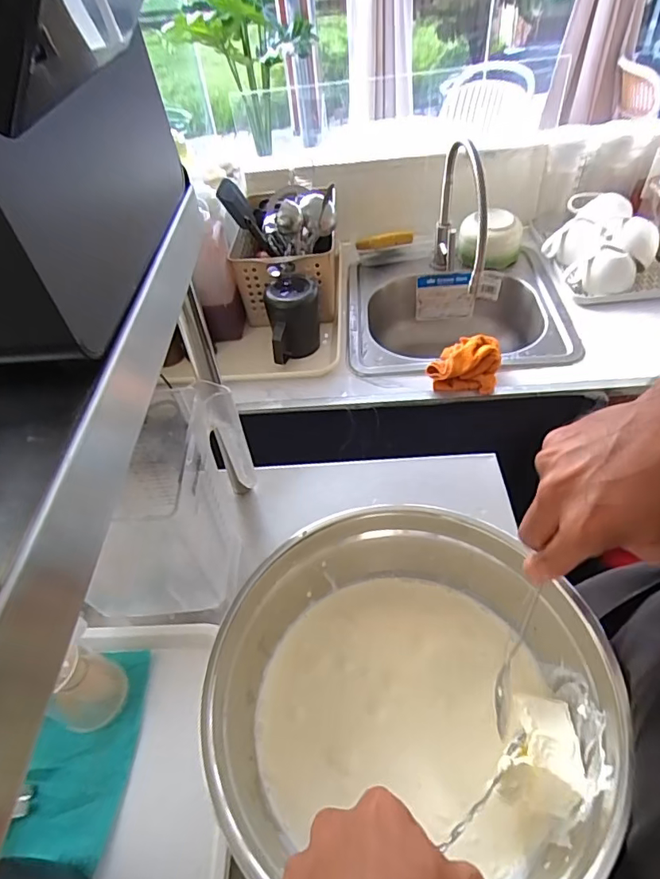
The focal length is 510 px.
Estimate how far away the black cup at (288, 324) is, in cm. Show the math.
Opposite edges: (287, 272), (302, 359)
Physical span ≈ 14.7 cm
Span in the image = √((302 - 287)² + (359 - 272)²) = 88 px
Distance from the camera = focal length · physical span / span in the image = 510 · 14.7 / 88 = 85.2 cm
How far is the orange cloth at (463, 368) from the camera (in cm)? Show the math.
Opposite edges: (427, 366), (500, 366)
Physical span ≈ 11.3 cm
Span in the image = 500 - 427 = 73 px
Distance from the camera = focal length · physical span / span in the image = 510 · 11.3 / 73 = 78.9 cm
